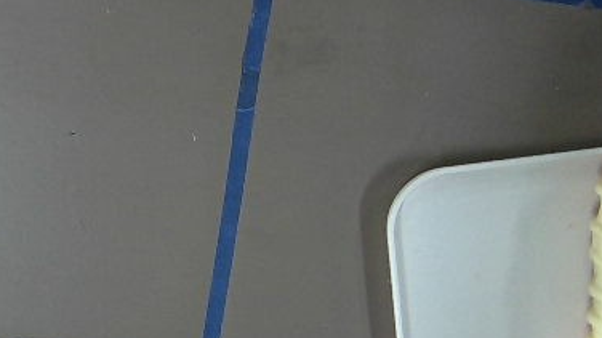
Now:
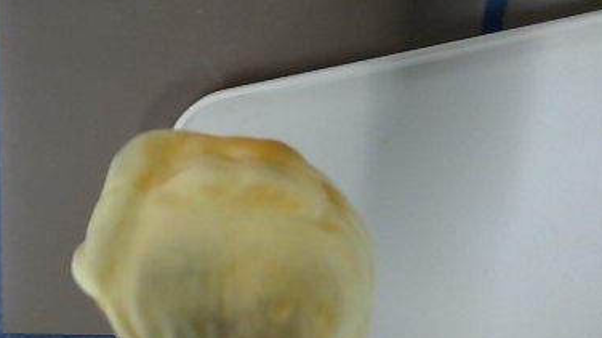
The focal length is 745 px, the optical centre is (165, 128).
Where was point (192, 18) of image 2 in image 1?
[421, 99]
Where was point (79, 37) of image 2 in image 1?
[325, 106]
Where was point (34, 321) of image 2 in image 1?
out of view
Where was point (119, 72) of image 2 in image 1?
[354, 139]
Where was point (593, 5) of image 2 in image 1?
out of view
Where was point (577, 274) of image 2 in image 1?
out of view
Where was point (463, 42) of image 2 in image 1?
out of view
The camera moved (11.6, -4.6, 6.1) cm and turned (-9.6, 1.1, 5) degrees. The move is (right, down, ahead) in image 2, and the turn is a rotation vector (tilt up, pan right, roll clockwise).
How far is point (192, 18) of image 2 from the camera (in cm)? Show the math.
In image 1: (421, 99)
Lens distortion: small
With the camera's turn undone = (421, 99) rotated by (9.6, -1.1, -5) degrees = (402, -50)
Disparity in x = 402 − 192 = 210 px
Pixels from centre = 402 − 165 = 237 px
Depth = (focal length × move right − pixels from centre × move ahead) ÷ disparity = (745 × 11.6 − 237 × 6.1) ÷ 210 = (8642 − 1445.7) ÷ 210 = 7196.3 ÷ 210 = 34.3 cm
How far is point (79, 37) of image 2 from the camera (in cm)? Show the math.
In image 1: (325, 106)
Lens distortion: small
With the camera's turn undone = (325, 106) rotated by (9.6, -1.1, -5) degrees = (305, -34)
Disparity in x = 305 − 79 = 226 px
Pixels from centre = 305 − 165 = 140 px
Depth = (focal length × move right − pixels from centre × move ahead) ÷ disparity = (745 × 11.6 − 140 × 6.1) ÷ 226 = (8642 − 854) ÷ 226 = 7788 ÷ 226 = 34.5 cm
